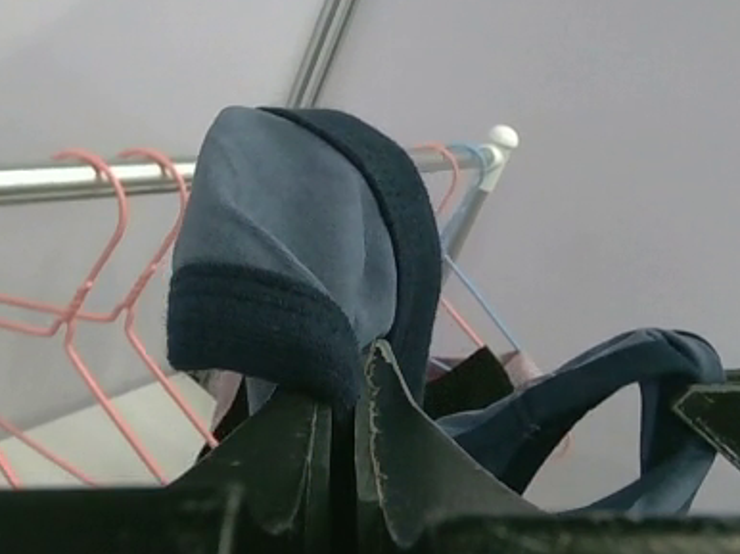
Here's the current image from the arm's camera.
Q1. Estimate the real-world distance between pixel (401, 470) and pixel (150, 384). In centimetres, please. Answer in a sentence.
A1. The 3D distance between pixel (401, 470) and pixel (150, 384) comes to 108.8 centimetres.

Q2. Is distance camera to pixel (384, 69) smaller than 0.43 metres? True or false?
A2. false

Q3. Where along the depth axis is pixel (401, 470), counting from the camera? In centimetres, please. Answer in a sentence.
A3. The z-distance from the camera to pixel (401, 470) is 8.4 centimetres.

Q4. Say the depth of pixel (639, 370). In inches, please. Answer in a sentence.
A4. Relative to the camera, pixel (639, 370) sits at a depth of 11.7 inches.

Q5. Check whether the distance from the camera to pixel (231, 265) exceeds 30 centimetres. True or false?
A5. false

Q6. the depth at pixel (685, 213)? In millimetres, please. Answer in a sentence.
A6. Pixel (685, 213) is at a depth of 815 millimetres.

